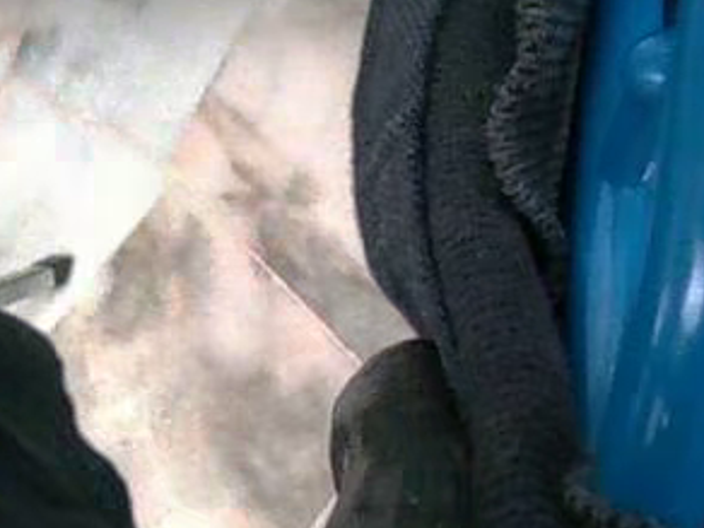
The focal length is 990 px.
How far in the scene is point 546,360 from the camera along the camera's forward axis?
0.07 metres

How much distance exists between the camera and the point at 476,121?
0.293ft

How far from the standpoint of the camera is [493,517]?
5.9cm

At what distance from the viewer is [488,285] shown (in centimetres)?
7.9

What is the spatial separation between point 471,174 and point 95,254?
92.9cm

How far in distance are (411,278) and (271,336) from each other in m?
0.83

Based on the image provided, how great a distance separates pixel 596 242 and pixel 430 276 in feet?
0.05

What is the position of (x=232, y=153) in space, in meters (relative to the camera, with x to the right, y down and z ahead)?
(-0.113, -0.106, 0.997)

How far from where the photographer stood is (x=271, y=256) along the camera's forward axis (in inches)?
37.19

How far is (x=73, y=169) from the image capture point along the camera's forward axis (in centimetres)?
102.3

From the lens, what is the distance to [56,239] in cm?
99.5

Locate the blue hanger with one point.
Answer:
[695,186]

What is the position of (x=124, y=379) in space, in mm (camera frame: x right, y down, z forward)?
(-205, 108, 923)

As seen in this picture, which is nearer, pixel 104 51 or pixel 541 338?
pixel 541 338

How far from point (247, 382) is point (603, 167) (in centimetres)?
83.4

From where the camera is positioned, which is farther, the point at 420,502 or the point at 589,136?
the point at 589,136

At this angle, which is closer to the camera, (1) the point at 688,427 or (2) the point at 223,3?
(1) the point at 688,427

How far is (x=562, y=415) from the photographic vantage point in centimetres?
6.7
